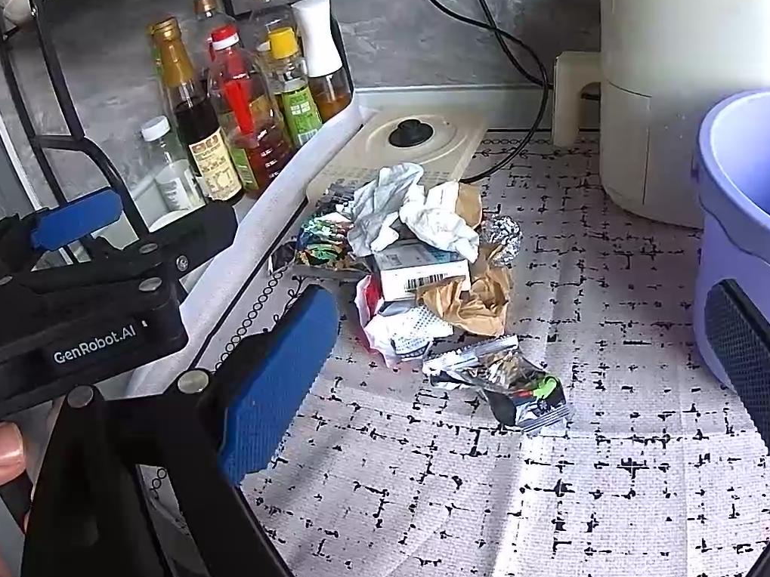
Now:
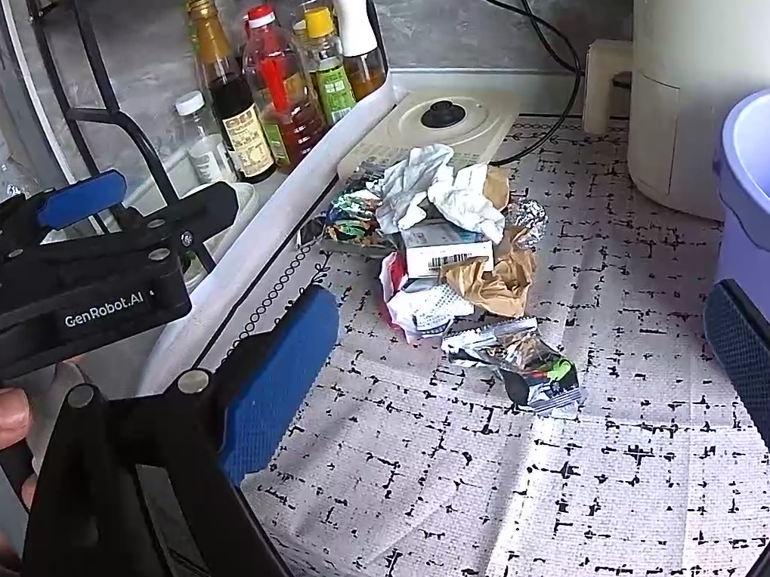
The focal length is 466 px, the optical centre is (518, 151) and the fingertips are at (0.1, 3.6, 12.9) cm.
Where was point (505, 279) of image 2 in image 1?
[482, 298]
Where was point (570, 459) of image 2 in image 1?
[562, 476]
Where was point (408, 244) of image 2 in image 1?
[382, 266]
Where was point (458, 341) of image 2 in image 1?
[439, 363]
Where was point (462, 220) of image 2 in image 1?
[435, 239]
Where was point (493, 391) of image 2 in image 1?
[479, 412]
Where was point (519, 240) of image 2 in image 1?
[494, 257]
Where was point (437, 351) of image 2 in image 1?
[418, 374]
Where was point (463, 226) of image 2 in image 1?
[437, 245]
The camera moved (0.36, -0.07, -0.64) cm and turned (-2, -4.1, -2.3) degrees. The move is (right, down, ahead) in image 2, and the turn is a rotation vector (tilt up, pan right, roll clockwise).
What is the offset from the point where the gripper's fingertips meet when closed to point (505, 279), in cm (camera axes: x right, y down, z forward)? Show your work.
In image 1: (482, 298)
Lens distortion: small
With the camera's turn undone = (482, 298) rotated by (2, 4.1, 2.3) degrees = (510, 279)
Parallax in x = 510 - 505 = 5 px, too small to triangulate
Estimated depth ~ 33.9 cm
Right of the camera ~ -1.0 cm
Down from the camera ~ 9.6 cm
From the fingertips = (right, down, depth) - fingertips = (-1.0, 9.6, 33.9) - (0.1, 3.6, 12.9) = (-1.1, 6.0, 21.0) cm
Between the fingers? no
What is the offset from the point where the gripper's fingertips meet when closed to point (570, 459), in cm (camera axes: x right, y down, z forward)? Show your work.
In image 1: (562, 476)
Lens distortion: too large to triangulate
Estimated depth ~ 24.8 cm
Right of the camera ~ 3.3 cm
Down from the camera ~ 19.6 cm
From the fingertips = (right, down, depth) - fingertips = (3.3, 19.6, 24.8) - (0.1, 3.6, 12.9) = (3.2, 16.0, 11.9) cm
Between the fingers? no
